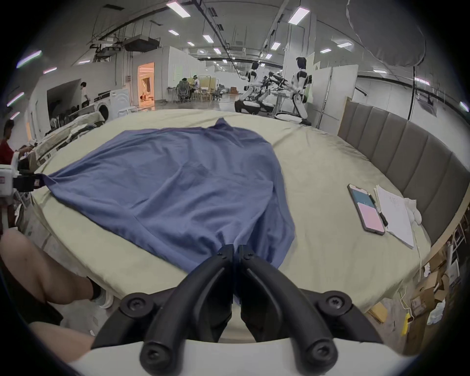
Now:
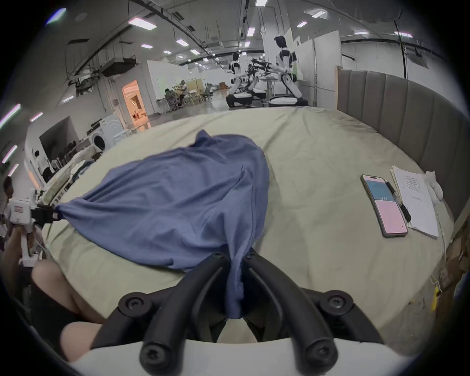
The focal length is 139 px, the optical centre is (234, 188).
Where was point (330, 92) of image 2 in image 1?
[334, 120]
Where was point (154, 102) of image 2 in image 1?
[164, 88]
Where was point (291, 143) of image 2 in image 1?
[293, 149]
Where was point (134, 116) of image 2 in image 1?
[142, 97]
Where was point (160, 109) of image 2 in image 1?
[168, 96]
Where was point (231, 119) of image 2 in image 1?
[241, 120]
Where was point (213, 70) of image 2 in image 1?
[228, 73]
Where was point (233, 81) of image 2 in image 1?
[245, 88]
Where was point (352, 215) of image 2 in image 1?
[338, 207]
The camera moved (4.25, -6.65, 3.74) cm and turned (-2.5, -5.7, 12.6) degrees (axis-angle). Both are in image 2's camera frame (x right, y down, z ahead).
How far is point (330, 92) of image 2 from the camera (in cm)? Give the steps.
In image 1: (334, 120)
Lens distortion: too large to triangulate
Estimated depth ≈ 189.2 cm
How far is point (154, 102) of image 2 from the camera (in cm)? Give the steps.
In image 1: (164, 88)
Lens distortion: too large to triangulate
Estimated depth ≈ 549.7 cm
